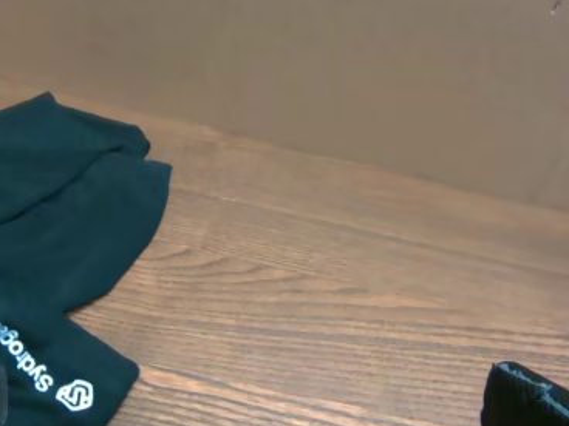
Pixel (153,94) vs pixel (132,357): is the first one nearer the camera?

No.

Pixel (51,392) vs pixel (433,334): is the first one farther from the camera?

No.

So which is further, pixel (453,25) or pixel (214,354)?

Pixel (453,25).

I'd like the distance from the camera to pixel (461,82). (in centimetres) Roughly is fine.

About 57 cm.

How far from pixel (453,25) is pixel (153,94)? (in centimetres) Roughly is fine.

About 34 cm.

